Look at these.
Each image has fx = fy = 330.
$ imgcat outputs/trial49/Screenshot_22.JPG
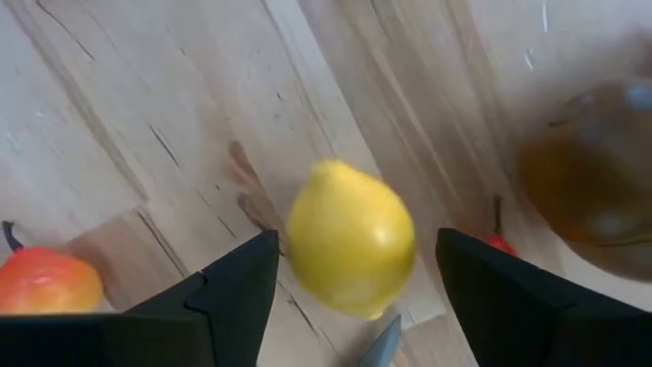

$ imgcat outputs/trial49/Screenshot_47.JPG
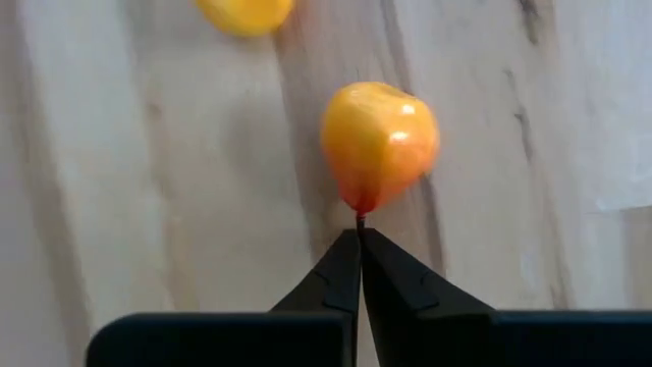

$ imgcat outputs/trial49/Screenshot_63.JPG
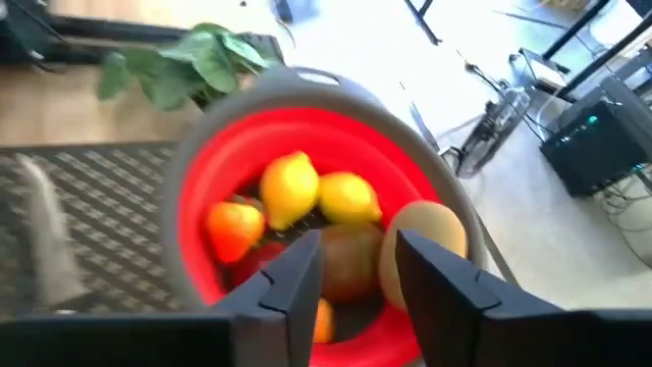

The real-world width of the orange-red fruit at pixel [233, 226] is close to 34 mm.
